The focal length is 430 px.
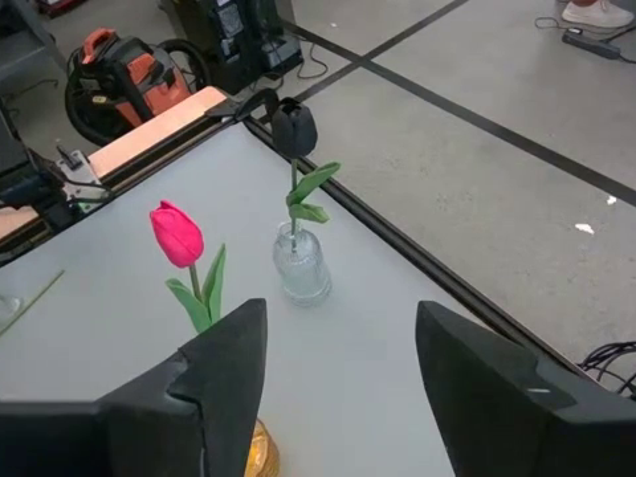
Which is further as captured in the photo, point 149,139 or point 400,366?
point 149,139

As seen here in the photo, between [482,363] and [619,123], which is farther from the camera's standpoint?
[619,123]

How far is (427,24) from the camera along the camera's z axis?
254.8 centimetres

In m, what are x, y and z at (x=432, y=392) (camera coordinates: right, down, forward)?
(0.025, 0.034, 0.095)

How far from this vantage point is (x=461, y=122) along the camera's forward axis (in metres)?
1.994

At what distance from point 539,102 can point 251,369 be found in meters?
2.261

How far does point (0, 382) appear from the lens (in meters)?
0.570

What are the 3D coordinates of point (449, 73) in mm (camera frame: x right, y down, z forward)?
(677, -848, 2226)

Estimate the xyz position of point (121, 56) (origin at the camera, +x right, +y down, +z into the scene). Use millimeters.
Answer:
(-818, -757, 1748)

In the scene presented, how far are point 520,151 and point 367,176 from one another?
646 millimetres

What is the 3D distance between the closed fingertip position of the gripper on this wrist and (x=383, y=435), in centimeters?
40.2

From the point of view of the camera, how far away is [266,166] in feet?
2.421

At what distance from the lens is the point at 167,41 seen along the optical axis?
211.4 cm

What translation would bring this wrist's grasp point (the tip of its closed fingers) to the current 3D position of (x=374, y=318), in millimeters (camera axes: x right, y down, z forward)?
(63, 81, 431)

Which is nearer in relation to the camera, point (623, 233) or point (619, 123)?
point (623, 233)

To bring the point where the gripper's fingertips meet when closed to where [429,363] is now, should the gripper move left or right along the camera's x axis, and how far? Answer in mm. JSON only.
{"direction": "right", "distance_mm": 18}

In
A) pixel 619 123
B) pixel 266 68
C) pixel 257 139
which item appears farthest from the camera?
pixel 266 68

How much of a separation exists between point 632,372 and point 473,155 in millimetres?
1012

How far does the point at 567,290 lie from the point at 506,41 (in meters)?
1.520

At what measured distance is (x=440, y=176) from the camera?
1.816 m

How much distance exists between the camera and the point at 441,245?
161.6cm

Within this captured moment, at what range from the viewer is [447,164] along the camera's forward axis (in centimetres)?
185.2

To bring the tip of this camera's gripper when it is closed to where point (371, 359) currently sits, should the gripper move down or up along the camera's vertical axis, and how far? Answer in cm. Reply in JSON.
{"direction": "down", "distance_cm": 12.5}

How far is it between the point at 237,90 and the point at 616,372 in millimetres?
2161

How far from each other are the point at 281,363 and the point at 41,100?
2.935m

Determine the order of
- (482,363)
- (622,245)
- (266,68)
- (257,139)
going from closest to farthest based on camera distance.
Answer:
1. (482,363)
2. (257,139)
3. (622,245)
4. (266,68)

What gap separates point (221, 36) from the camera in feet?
7.187
